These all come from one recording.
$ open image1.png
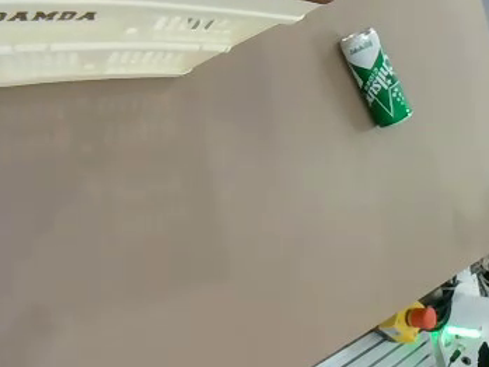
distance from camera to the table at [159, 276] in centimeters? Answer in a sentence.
The picture puts the table at [159, 276] at a depth of 49.3 cm.

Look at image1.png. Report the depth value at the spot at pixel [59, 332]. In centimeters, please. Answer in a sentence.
Measured from the camera, the spot at pixel [59, 332] is 41.3 cm away.

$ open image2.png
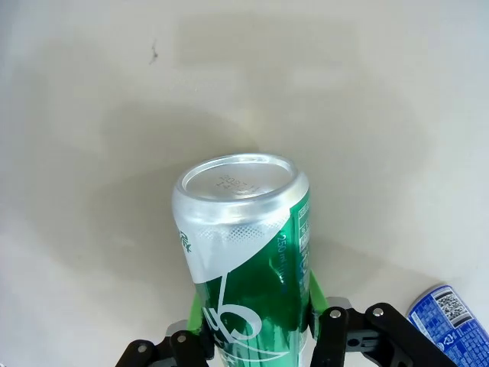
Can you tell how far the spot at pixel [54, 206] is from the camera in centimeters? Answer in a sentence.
In this image, the depth of the spot at pixel [54, 206] is roughly 12.3 cm.

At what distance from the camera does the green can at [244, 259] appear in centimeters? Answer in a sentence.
The camera sees the green can at [244, 259] at a depth of 8.6 cm.

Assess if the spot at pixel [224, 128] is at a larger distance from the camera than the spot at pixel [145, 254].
no

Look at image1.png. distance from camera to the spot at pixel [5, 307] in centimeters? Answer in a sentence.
The range from the camera to the spot at pixel [5, 307] is 38.2 cm.

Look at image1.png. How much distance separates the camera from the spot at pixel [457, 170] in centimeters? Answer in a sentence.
Relative to the camera, the spot at pixel [457, 170] sits at a depth of 98.8 cm.

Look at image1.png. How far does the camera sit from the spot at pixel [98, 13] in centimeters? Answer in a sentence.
The camera sees the spot at pixel [98, 13] at a depth of 29.7 cm.

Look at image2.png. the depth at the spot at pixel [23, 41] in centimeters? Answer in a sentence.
Measured from the camera, the spot at pixel [23, 41] is 8.6 cm away.

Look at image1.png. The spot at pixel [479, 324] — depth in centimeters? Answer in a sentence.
The z-distance from the camera to the spot at pixel [479, 324] is 93.4 cm.

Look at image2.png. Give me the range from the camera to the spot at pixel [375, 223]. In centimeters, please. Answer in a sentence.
In camera coordinates, the spot at pixel [375, 223] has a depth of 15.3 cm.

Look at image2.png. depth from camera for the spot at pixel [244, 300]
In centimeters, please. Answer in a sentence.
The camera is separated from the spot at pixel [244, 300] by 9.2 cm.

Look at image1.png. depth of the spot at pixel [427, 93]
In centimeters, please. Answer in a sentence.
The camera is separated from the spot at pixel [427, 93] by 95.0 cm.

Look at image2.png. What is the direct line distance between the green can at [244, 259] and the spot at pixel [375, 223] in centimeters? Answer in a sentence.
The Euclidean distance from the green can at [244, 259] to the spot at pixel [375, 223] measures 10.5 cm.

